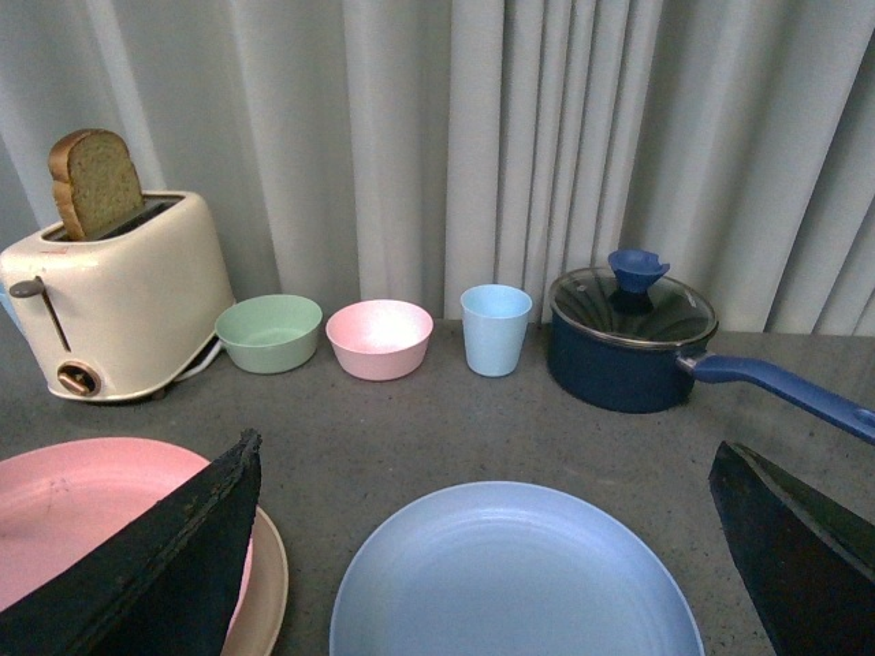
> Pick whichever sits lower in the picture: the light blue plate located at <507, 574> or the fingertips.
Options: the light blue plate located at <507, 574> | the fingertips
the light blue plate located at <507, 574>
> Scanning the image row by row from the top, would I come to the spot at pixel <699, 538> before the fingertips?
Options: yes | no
no
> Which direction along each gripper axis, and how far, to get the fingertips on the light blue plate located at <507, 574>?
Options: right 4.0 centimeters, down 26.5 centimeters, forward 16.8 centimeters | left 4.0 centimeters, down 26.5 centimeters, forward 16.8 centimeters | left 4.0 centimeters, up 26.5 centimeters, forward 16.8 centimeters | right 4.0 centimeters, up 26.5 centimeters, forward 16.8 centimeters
right 4.0 centimeters, down 26.5 centimeters, forward 16.8 centimeters
